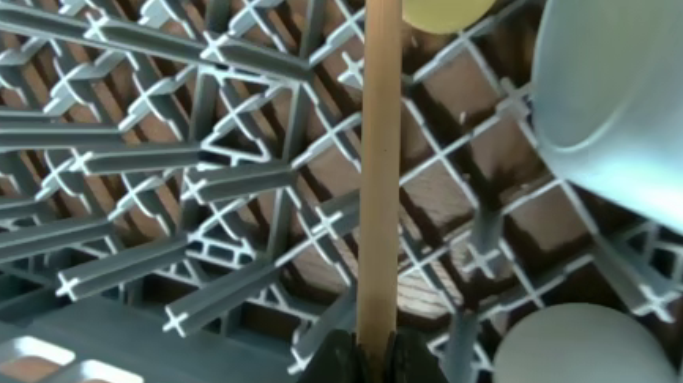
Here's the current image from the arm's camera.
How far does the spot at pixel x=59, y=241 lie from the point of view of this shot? 27.3cm.
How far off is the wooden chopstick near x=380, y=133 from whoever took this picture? 9.4cm.
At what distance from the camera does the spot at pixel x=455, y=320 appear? 25.0cm.
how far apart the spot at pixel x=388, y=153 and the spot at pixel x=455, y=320 17.7cm.
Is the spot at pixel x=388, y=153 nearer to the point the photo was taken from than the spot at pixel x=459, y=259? Yes.
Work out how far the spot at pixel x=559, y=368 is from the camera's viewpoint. 18.8cm.
